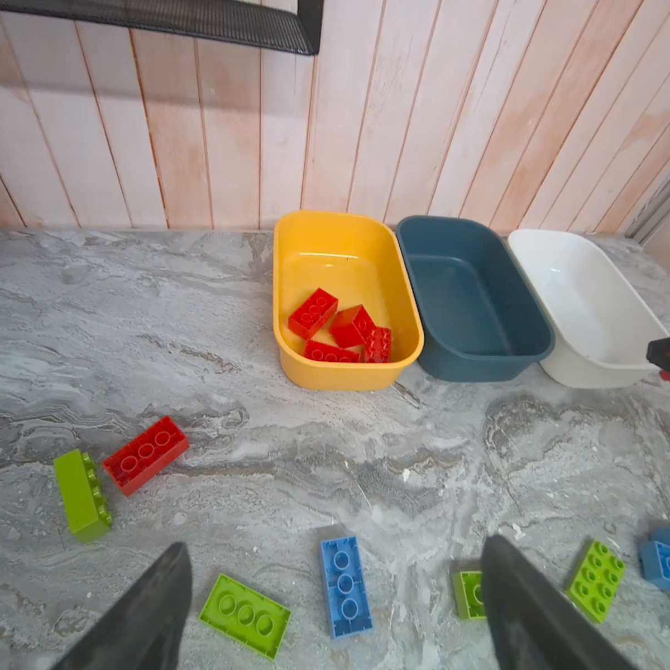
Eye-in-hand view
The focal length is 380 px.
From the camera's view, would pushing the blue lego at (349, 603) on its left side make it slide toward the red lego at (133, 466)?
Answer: no
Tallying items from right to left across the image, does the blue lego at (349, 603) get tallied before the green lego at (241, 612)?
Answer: yes
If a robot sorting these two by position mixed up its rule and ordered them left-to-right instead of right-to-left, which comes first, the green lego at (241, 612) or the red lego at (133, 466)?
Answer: the red lego
